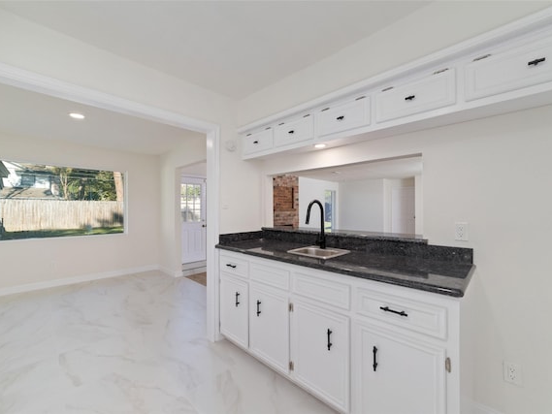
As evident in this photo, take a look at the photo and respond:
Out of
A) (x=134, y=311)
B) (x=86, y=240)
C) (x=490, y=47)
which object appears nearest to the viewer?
(x=490, y=47)

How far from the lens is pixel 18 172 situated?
381 cm

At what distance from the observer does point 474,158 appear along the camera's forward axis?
157cm

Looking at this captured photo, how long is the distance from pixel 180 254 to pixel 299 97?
12.6 ft

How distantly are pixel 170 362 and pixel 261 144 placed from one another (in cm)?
216

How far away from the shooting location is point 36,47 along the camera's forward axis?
1.56 metres

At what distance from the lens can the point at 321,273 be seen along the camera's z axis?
1600 mm

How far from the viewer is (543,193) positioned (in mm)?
1361

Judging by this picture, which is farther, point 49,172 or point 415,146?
point 49,172

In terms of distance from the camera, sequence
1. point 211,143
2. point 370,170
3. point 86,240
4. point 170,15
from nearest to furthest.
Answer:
point 170,15 → point 211,143 → point 370,170 → point 86,240

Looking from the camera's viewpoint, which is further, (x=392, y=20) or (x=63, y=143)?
(x=63, y=143)

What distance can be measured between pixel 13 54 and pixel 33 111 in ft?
6.04

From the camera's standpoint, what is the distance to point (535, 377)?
4.52 feet

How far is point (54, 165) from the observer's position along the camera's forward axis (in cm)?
409

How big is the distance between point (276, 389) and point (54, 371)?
181 centimetres

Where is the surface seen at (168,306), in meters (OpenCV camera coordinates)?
(-1.45, 1.34, 3.26)

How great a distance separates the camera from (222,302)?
2.43 meters

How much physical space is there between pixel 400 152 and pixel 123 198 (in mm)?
5050

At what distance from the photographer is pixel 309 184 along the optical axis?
6397 mm

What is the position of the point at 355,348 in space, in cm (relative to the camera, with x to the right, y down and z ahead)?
(46, 82, 145)

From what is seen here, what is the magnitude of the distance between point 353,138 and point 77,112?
3.15 m

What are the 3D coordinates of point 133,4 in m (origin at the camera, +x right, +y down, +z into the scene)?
(-0.87, -1.23, 1.47)
